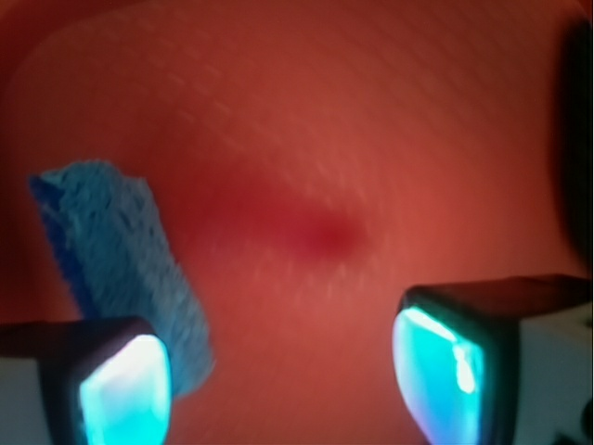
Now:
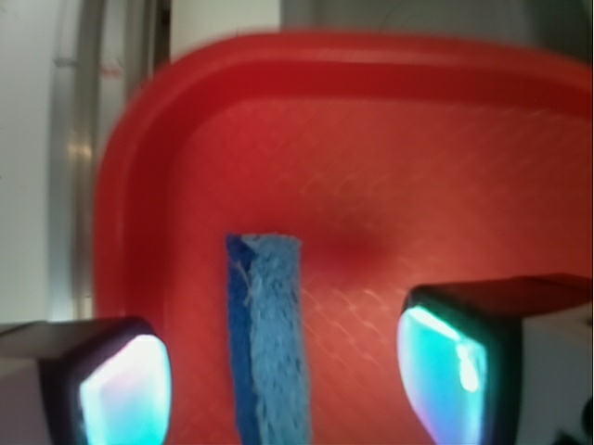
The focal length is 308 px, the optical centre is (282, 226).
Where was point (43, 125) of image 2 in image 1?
out of view
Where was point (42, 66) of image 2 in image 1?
out of view
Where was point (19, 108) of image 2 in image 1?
out of view
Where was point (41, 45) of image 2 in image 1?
out of view
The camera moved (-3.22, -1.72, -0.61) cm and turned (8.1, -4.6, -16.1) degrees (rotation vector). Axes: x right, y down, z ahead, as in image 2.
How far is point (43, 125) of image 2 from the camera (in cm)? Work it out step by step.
In image 1: out of view, so can't triangulate
Depth by eye ≈ 12.1 cm
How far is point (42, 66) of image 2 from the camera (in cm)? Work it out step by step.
In image 1: out of view, so can't triangulate
Depth by eye ≈ 12.1 cm
